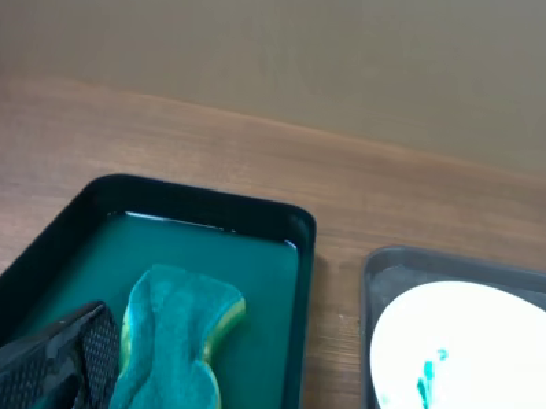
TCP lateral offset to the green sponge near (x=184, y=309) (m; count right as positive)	-0.096
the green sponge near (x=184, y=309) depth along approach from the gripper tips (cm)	13.8
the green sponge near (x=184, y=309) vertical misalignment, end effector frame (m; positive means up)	-0.129
